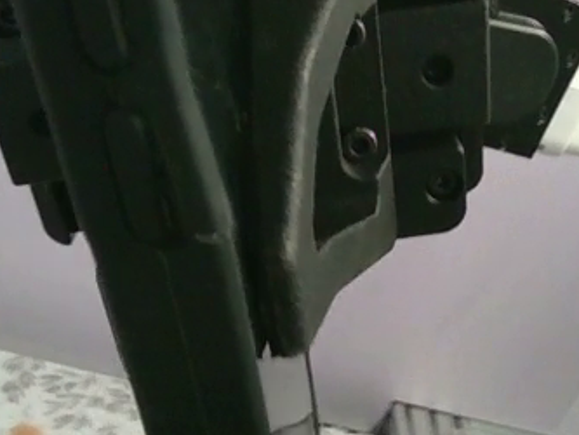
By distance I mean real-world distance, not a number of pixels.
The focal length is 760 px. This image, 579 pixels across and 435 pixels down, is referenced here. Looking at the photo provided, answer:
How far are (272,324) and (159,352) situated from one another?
21mm

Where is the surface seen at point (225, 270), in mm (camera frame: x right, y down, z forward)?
(-5, 4, 64)

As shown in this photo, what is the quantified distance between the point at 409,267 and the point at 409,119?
627 mm

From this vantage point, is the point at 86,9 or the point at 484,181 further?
the point at 484,181

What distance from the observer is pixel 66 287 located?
2.599 ft

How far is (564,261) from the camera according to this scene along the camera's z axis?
0.770 metres

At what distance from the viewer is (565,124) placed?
277mm

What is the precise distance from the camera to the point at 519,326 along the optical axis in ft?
2.638

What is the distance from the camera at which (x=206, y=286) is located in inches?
2.51

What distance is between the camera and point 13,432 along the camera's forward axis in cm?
65.9

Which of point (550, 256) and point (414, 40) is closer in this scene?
point (414, 40)

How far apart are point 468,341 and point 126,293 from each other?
78.7cm

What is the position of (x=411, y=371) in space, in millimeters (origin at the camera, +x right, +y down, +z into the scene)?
(137, 171, 827)

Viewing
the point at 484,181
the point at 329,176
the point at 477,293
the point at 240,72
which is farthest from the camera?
the point at 477,293

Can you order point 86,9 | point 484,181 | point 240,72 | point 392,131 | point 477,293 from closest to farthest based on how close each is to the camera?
point 86,9, point 240,72, point 392,131, point 484,181, point 477,293

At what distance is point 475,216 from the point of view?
2.461 ft

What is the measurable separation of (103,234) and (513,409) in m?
0.863

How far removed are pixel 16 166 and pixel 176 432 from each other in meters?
0.108

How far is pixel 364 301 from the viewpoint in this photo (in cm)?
79.1

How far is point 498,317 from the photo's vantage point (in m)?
0.799

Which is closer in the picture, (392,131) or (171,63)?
(171,63)

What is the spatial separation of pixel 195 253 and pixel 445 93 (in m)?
0.107

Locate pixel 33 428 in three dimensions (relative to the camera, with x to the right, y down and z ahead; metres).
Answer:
(-0.223, 0.185, 0.670)
